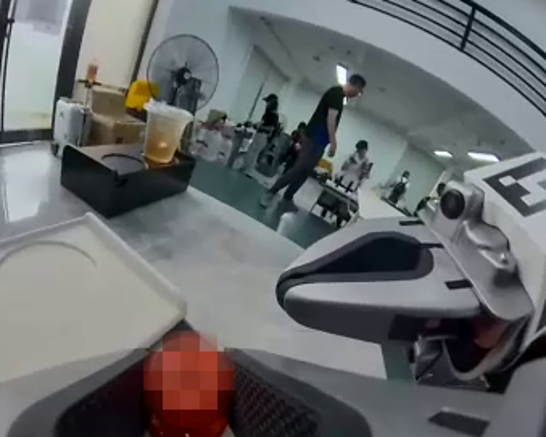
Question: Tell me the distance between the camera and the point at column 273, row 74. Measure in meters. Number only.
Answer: 5.3

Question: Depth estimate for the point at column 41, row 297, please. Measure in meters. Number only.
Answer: 0.1

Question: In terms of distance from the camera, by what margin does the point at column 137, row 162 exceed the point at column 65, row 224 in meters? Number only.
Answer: 0.2

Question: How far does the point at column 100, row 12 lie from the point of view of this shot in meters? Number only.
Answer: 1.7

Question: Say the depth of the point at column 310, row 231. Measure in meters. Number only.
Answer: 3.2

